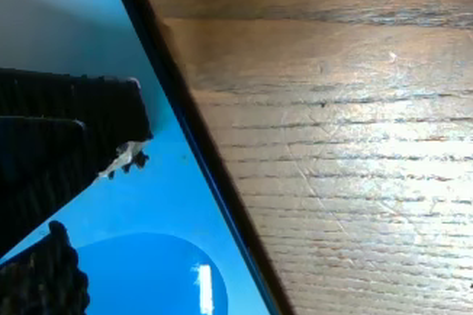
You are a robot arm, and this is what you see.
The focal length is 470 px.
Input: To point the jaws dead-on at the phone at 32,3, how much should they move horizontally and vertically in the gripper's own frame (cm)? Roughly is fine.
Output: 7 cm left / 4 cm up.
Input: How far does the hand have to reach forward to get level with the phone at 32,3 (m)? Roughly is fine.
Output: 0.04 m.
